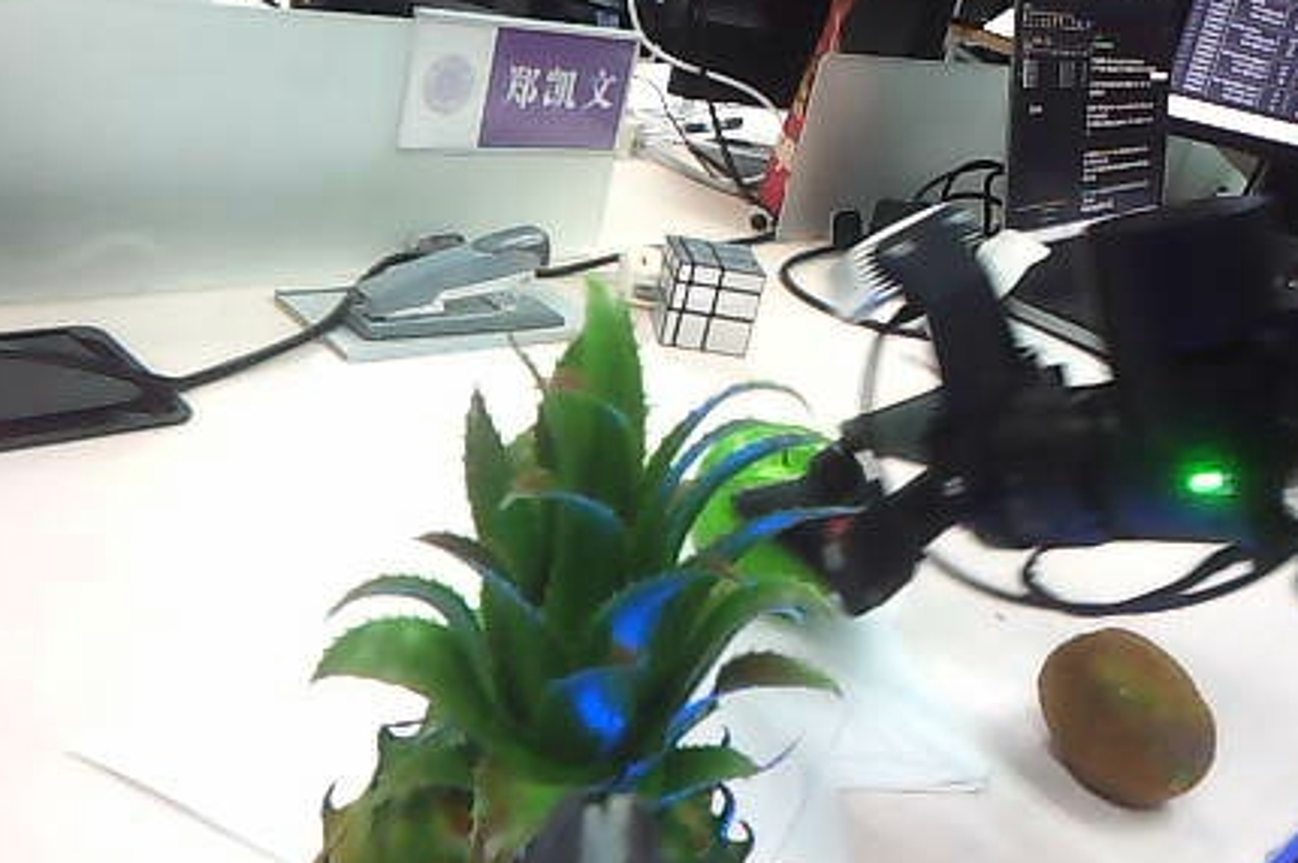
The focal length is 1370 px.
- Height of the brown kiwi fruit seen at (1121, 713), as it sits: 1.9 inches.
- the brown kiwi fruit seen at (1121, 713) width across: 2.4 inches.
